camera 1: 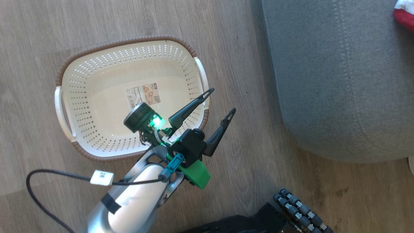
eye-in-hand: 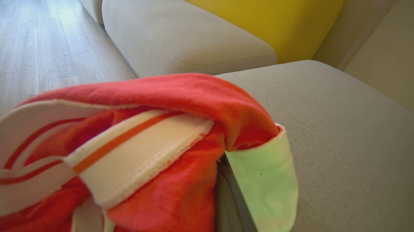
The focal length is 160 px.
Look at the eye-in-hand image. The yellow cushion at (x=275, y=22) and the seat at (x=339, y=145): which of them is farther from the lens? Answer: The yellow cushion
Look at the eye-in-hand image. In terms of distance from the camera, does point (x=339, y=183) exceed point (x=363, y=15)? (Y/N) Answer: N
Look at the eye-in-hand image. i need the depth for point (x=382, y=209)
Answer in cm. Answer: 21.5 cm
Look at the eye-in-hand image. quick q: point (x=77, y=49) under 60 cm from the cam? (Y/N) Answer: N
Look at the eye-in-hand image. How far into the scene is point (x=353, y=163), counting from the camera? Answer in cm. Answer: 27.0 cm
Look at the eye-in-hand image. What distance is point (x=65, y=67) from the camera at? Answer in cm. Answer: 95.3 cm
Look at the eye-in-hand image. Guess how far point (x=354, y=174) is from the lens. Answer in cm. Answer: 25.3 cm
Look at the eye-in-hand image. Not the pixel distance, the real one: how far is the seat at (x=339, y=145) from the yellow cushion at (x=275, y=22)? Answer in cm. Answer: 65.4 cm
